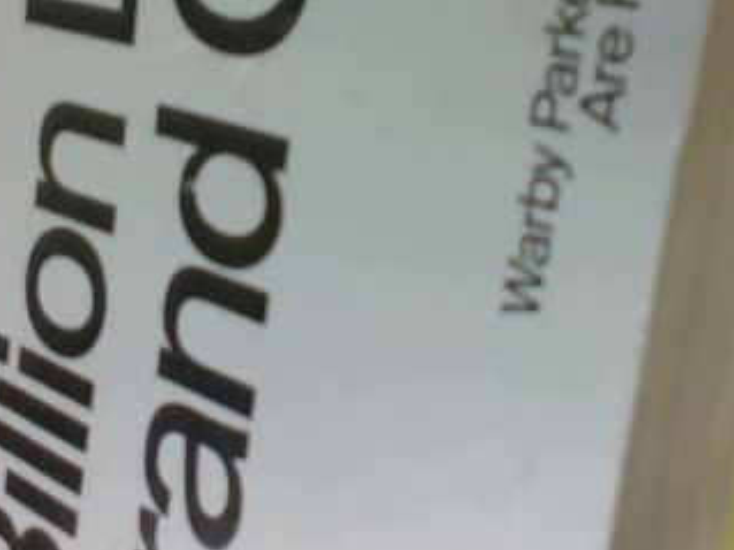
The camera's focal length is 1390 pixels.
depth gap point (341, 466) vs point (705, 40): 3.0 centimeters
more distant of point (518, 424) / point (231, 512): point (231, 512)
sensor-to-point (360, 489) distance: 14.0 centimeters
3D dist point (360, 489) to point (288, 413): 1.2 centimeters
point (187, 346) distance from lens: 15.7 centimeters
distance camera to point (288, 413): 14.6 centimeters
